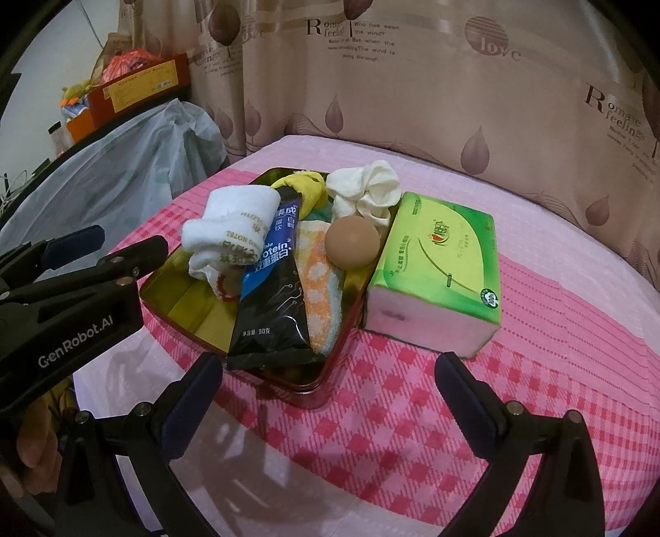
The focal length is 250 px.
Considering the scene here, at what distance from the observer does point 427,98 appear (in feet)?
1.082

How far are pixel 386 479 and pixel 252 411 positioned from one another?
4.16 inches

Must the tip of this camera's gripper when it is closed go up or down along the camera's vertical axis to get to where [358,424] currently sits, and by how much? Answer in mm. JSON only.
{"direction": "down", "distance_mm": 65}

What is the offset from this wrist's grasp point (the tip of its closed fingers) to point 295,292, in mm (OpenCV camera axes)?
(-21, -28, 22)

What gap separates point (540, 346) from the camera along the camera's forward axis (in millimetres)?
177

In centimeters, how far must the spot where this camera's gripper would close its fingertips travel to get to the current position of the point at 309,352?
1.2

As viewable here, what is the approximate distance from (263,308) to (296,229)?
0.076 m

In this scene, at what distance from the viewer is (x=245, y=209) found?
17.3 centimetres

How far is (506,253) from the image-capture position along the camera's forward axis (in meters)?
0.262

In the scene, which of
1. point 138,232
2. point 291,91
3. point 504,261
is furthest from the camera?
point 291,91

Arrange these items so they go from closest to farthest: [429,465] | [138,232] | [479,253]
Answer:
[429,465]
[479,253]
[138,232]

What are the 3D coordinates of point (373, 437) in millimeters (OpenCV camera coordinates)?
(30, 108, 146)

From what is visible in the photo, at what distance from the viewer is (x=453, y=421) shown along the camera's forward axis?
147 mm

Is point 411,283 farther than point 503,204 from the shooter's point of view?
No

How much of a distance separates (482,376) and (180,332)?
23.5cm

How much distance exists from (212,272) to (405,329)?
0.162 metres

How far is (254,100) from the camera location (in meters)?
0.441

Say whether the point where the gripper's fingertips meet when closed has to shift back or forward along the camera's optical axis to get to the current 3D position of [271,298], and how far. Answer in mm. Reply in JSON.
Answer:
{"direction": "forward", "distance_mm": 21}

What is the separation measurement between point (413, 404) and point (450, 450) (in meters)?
0.047

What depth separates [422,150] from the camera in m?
0.405

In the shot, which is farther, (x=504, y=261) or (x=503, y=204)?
(x=503, y=204)

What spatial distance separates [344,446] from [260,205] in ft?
0.598

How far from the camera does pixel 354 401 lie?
16.5 centimetres

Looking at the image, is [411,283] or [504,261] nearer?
[411,283]

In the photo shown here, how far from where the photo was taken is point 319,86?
0.427m

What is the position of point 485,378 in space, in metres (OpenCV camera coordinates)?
(0.127, 0.082, 0.166)

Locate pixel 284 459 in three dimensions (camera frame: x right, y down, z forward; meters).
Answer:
(-0.030, 0.122, 0.137)
